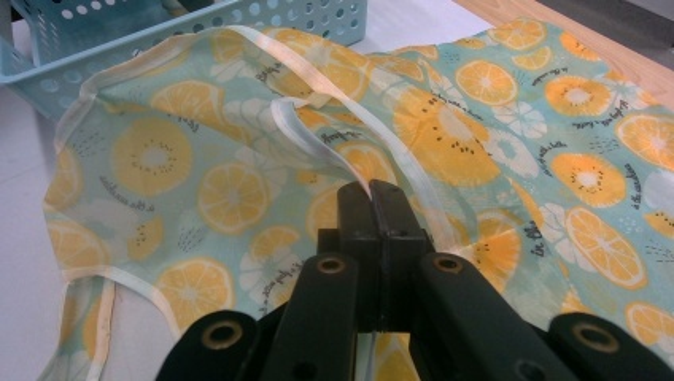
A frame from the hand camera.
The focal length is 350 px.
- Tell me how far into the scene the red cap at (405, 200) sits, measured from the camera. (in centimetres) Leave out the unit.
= not in the image
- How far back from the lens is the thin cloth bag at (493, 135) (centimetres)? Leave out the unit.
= 26.0
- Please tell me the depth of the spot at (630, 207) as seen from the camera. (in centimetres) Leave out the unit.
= 22.3
